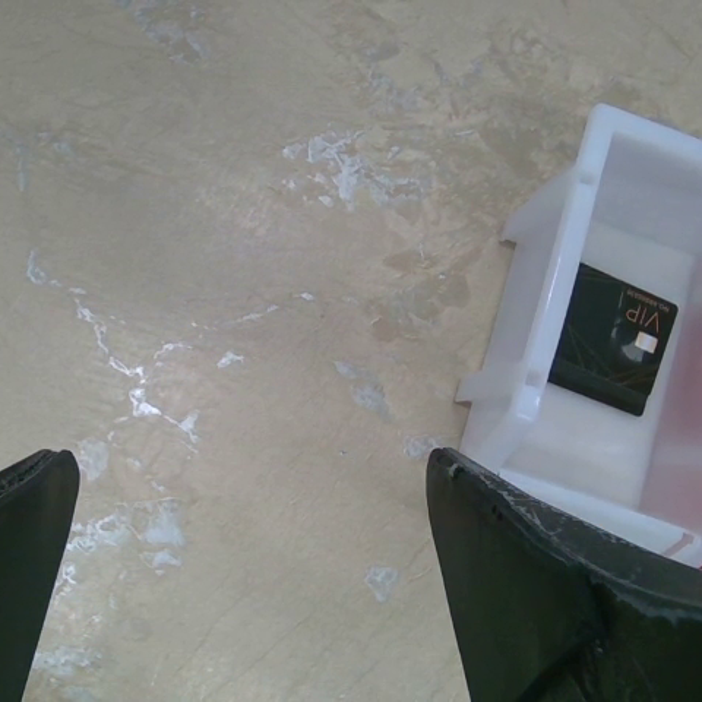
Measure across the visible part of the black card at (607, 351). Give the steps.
Real size ≈ 6.5 cm
Opposite edges: (592, 399), (630, 285)
Size in the image = √((630 − 592)² + (399 − 285)²) = 120 px
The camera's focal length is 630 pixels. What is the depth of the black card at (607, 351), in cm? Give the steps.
Depth = focal length × real size ÷ size in the image = 630 × 6.5 ÷ 120 = 34.1 cm
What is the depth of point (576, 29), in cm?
35.7
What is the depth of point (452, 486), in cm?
12.7
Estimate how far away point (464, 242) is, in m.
0.34
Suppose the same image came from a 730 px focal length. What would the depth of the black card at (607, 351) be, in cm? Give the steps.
Depth = focal length × real size ÷ size in the image = 730 × 6.5 ÷ 120 = 39.5 cm
